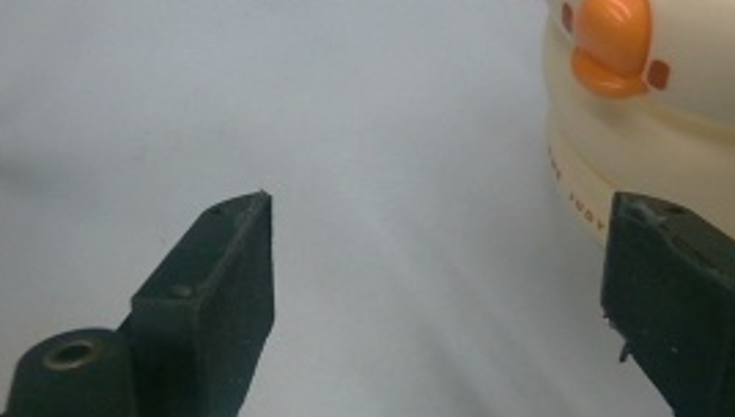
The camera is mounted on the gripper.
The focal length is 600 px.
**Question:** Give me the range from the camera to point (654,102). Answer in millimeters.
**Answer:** 109 millimeters

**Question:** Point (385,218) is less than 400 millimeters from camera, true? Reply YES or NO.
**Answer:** YES

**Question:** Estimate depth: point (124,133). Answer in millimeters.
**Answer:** 264 millimeters

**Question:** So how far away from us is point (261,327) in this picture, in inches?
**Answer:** 3.8 inches

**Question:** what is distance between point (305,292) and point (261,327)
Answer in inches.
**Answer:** 3.9 inches

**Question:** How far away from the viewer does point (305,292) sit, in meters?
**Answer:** 0.195 meters

